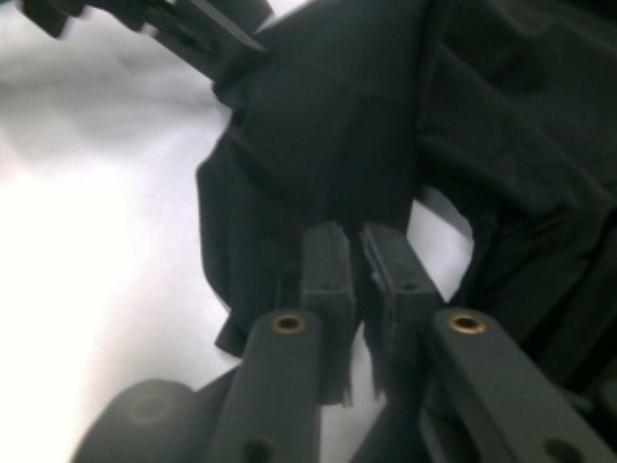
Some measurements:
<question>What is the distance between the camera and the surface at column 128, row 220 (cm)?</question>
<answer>16.5 centimeters</answer>
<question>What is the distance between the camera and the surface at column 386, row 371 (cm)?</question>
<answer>7.9 centimeters</answer>
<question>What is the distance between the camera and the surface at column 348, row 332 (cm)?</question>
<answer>7.6 centimeters</answer>
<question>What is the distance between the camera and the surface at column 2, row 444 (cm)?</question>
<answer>12.7 centimeters</answer>
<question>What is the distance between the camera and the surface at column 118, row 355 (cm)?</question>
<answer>13.8 centimeters</answer>
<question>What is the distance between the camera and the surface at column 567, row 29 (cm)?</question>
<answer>18.5 centimeters</answer>
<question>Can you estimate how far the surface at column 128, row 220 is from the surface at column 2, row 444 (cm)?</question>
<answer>8.2 centimeters</answer>
